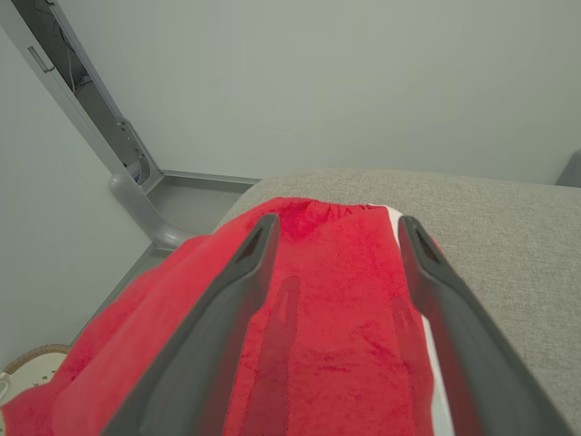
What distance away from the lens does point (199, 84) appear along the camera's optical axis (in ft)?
1.933

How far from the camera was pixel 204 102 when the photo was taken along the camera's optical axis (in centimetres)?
61.6

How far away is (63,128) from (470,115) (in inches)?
24.73

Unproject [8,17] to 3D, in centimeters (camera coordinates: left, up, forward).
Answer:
(33.8, 23.9, 36.1)

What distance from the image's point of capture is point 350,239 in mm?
169

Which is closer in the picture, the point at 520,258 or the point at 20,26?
the point at 520,258

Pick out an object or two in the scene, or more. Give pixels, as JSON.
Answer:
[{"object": "garment", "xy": [328, 315]}]

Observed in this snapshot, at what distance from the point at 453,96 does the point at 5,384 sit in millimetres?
789

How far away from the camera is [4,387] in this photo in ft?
1.444

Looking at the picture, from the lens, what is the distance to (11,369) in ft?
1.468

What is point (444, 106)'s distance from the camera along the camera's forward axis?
456mm

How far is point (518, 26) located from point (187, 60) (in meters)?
0.541

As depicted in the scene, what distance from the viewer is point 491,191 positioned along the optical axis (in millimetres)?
259

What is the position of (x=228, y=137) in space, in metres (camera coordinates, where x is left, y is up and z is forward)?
(0.135, 0.180, 0.666)

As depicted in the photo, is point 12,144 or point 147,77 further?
point 147,77

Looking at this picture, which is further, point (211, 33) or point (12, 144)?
point (211, 33)

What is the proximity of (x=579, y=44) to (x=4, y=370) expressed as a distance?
3.002 feet

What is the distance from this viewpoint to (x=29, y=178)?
426mm
